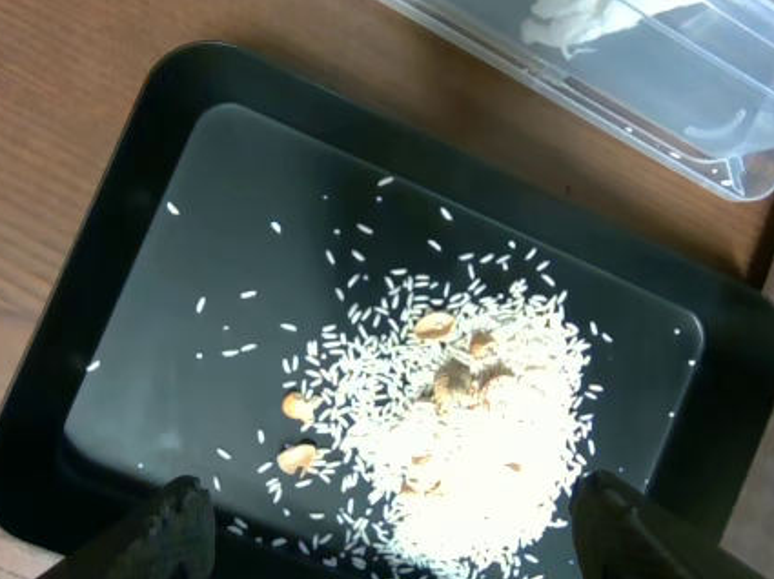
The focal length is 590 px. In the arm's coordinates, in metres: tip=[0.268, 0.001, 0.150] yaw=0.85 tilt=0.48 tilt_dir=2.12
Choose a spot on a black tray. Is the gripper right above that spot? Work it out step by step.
Black tray: pixel (104, 430)
Where the gripper would land: (326, 376)
Offset right in the image ≈ -0.089 m
Offset up in the image ≈ -0.022 m
Image right, in the arm's axes = (cos(yaw), sin(yaw)) = (cos(0.85), sin(0.85)) = (0.660, 0.751)
Image up, in the arm's axes = (-sin(yaw), cos(yaw)) = (-0.751, 0.660)
Move = offset right × image right + offset up × image up = -0.089 × (0.660, 0.751) + (-0.022) × (-0.751, 0.660) = (-0.042, -0.081) m
Target = tip + move = (0.268, 0.001) + (-0.042, -0.081) = (0.226, -0.080) m
Length of the move = √((-0.042)² + (-0.081)²) = 0.091 m
Lined up (within 0.02 m)? 0.091 ≥ 0.02, so no
